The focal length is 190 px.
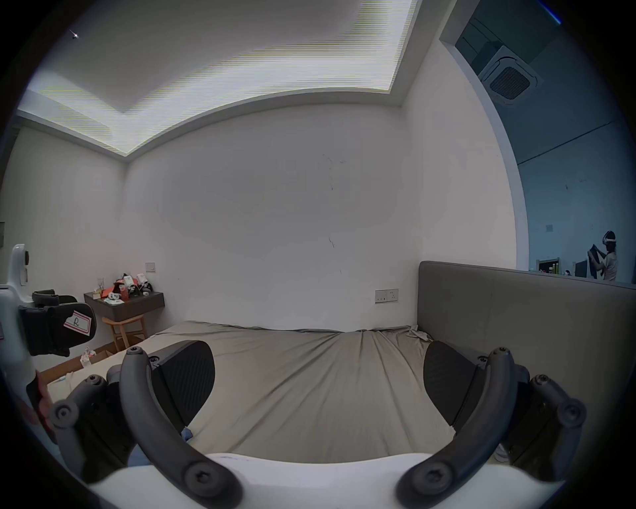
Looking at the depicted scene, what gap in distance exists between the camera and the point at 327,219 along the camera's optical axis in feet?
4.399

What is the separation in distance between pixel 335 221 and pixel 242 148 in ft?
3.371

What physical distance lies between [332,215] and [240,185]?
777mm

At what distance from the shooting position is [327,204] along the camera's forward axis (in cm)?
133.9

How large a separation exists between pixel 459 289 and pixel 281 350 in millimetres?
1063

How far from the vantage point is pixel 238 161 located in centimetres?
137.5

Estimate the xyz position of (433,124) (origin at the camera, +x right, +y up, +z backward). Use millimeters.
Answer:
(759, 858, -895)

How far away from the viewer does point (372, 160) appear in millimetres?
1310

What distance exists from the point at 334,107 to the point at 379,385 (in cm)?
197.0

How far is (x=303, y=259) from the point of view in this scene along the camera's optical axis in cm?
135.7

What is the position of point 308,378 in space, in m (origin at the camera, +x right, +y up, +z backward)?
(-0.046, -0.586, -0.775)

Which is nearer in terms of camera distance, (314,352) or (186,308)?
(314,352)

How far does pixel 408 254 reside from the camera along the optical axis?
1.307 meters

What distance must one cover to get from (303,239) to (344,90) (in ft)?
4.210

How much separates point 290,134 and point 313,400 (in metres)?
1.753

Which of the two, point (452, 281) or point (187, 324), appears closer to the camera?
point (452, 281)

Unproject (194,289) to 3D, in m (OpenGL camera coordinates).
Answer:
(-1.088, -0.304, -1.422)

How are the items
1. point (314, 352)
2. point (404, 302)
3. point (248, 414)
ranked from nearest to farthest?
point (248, 414)
point (314, 352)
point (404, 302)

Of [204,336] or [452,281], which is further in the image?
[204,336]

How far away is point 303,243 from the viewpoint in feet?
4.444

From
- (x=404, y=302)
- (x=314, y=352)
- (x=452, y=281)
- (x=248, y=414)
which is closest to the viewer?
(x=248, y=414)

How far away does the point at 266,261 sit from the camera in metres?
1.374

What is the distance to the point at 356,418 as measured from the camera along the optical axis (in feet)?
1.649
